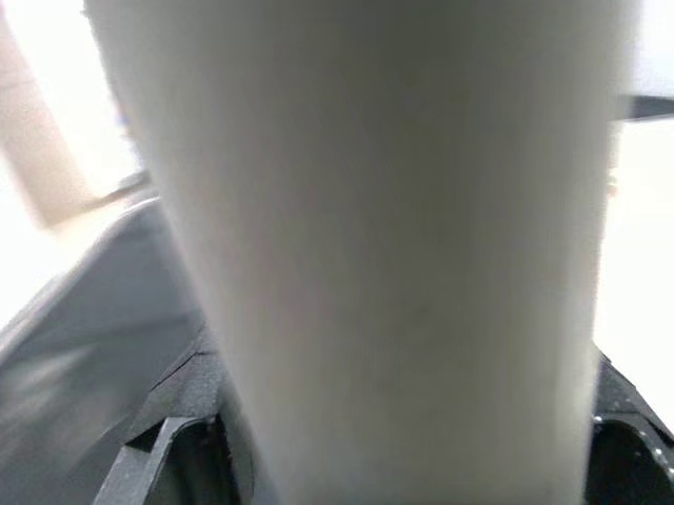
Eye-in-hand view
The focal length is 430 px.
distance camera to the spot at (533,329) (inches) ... 2
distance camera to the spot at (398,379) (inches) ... 2
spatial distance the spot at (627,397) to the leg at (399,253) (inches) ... 2
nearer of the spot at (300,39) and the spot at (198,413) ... spot at (300,39)
